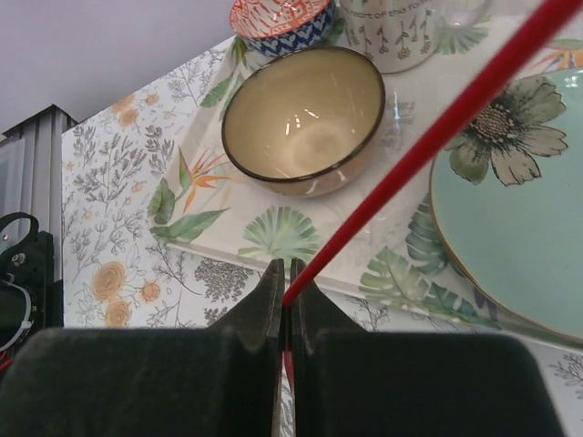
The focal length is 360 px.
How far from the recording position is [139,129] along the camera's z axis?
441 millimetres

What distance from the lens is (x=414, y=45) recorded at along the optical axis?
0.312 meters

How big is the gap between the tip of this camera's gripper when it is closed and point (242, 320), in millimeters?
67

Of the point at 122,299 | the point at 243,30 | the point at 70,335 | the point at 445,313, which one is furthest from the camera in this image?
the point at 243,30

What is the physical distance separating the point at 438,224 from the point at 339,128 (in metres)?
0.114

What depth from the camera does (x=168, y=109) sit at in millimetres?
440

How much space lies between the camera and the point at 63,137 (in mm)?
486

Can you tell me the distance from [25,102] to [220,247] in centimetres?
40.3

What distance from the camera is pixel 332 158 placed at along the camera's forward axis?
0.995 feet

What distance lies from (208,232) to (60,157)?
11.03 inches

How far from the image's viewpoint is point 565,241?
9.08 inches

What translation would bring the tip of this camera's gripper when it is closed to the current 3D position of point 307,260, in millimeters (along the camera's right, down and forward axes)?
(14, 12, 142)

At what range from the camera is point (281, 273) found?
12.3 cm

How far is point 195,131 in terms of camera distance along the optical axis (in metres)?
0.389

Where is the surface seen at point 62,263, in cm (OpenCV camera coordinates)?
(-25.0, 4.5, 38.6)

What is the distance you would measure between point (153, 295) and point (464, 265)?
0.863ft

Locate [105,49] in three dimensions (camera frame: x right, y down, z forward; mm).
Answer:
(-245, -227, 465)

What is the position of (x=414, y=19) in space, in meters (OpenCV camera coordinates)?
(0.101, -0.167, 0.292)

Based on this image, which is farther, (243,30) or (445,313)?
(243,30)

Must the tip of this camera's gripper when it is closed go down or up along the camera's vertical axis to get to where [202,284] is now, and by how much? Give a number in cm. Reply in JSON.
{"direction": "down", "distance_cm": 3.6}

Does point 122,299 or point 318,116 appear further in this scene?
point 122,299

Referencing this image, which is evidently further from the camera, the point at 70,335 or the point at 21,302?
the point at 21,302

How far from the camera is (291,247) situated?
11.85 inches

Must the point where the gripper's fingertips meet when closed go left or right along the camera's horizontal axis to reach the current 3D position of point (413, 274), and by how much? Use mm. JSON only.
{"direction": "right", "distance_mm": 90}

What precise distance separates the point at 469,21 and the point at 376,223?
7.66 inches

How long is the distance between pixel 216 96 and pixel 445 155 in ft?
0.852

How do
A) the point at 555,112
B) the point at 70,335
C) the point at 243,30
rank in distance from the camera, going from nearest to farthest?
1. the point at 70,335
2. the point at 555,112
3. the point at 243,30
